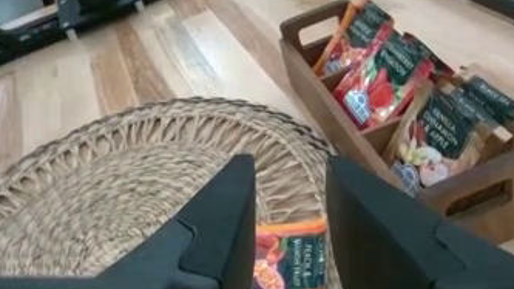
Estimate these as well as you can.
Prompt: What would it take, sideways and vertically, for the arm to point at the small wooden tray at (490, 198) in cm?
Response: right by 12.9 / down by 10.2

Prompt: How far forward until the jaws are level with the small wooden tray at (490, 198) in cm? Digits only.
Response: 14.5

